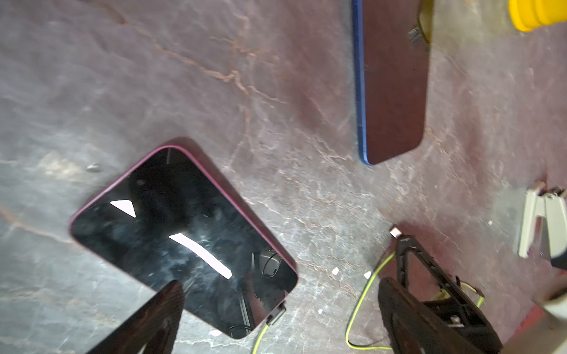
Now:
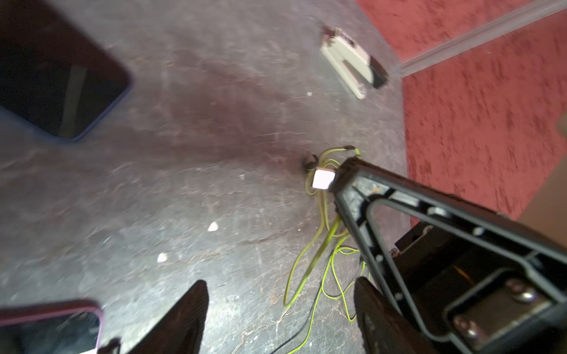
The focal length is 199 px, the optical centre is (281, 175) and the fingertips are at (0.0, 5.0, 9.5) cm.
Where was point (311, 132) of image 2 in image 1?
[465, 255]
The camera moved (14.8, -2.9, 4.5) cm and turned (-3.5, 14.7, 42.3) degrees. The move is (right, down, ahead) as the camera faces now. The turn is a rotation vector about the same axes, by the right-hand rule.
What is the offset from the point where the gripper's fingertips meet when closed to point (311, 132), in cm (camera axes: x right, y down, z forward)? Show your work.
Match in image 1: (465, 255)
Lens distortion: small
Corrected for the turn = (465, 255) rotated by (3.5, -14.7, -42.3) degrees = (390, 128)
Parallax in x = 390 - 311 = 79 px
Pixels from centre = 390 - 281 = 109 px
Depth = (focal length · move right - pixels from centre · move ahead) / parallax = (199 · 14.8 - 109 · 4.5) / 79 = (2945.2 - 490.5) / 79 = 2454.7 / 79 = 31.1 cm
Right of the camera ≈ 4.6 cm
Down from the camera ≈ -6.2 cm
Offset = (right, down, depth) - fingertips = (4.6, -6.2, 31.1) - (0.0, 5.0, 9.5) = (4.6, -11.2, 21.6) cm
If I closed now, would that point be between the fingertips? no
